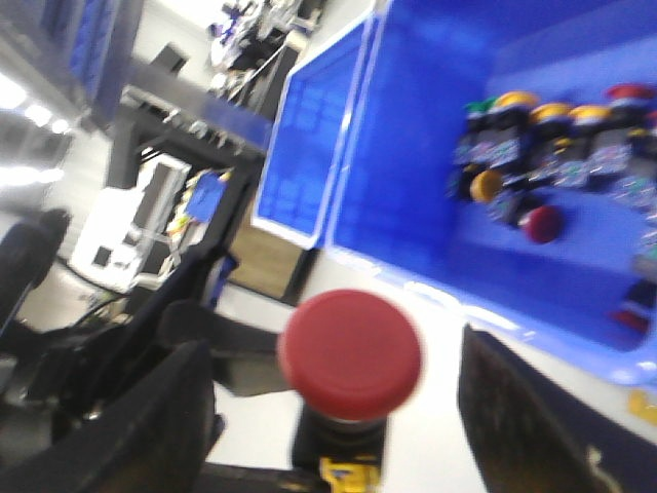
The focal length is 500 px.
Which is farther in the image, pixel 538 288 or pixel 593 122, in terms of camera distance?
pixel 538 288

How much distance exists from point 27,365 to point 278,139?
0.941 m

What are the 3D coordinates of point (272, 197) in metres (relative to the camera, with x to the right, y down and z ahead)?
(-0.129, -0.082, 1.082)

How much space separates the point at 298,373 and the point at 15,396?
0.117 m

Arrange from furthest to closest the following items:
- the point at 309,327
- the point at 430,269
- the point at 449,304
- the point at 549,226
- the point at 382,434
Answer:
the point at 430,269 > the point at 549,226 > the point at 449,304 > the point at 382,434 > the point at 309,327

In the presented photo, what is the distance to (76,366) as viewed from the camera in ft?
0.590

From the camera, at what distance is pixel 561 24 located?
0.531 m

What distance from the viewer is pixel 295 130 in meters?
1.087

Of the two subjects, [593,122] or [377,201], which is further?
[377,201]

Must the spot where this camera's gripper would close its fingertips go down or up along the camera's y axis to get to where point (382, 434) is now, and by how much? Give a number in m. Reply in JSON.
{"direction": "down", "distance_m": 0.028}

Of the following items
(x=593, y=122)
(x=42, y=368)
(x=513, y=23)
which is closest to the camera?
(x=42, y=368)

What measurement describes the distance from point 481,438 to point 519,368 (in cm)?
1.9

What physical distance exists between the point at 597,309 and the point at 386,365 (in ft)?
1.252

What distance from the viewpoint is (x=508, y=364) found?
96 millimetres

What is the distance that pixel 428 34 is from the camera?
62.4 centimetres

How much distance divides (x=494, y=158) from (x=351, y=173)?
0.533 ft

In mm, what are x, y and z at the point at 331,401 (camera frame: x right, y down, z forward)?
(0, 35, 108)

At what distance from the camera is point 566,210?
48.8 centimetres

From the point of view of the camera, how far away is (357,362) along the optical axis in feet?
0.370

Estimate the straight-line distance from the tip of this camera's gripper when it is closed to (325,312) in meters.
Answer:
0.014

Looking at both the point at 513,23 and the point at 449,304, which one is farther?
the point at 513,23

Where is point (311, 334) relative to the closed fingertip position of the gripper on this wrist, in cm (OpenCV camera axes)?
(-0.6, -0.9, 0.0)

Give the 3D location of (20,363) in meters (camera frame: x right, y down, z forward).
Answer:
(-0.108, 0.044, 0.175)

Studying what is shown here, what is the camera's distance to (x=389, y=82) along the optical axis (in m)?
0.611

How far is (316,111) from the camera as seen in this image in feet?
3.582

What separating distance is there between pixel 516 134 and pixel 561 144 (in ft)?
0.182

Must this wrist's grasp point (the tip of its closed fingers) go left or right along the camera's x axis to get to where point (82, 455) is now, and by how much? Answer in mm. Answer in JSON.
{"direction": "left", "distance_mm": 36}
